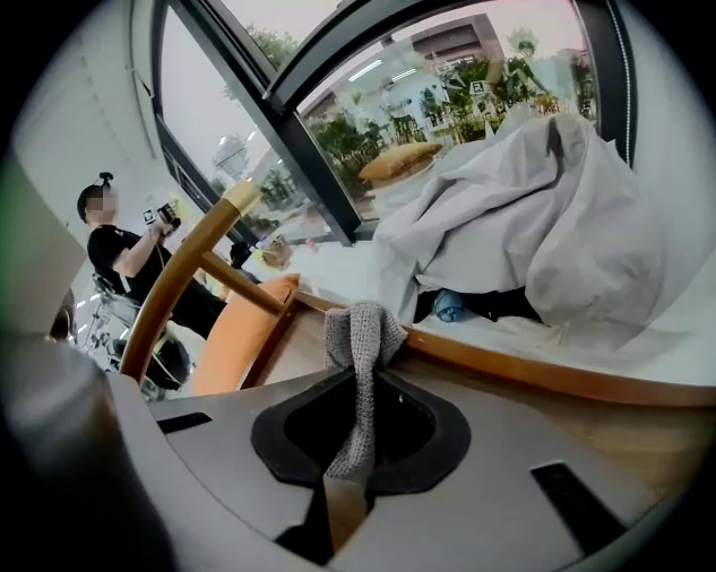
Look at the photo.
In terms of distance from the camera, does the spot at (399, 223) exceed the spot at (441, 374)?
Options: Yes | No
Yes
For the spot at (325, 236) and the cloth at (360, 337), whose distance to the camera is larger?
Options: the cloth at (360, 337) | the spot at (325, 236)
the spot at (325, 236)
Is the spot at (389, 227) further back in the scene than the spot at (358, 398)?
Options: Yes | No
Yes
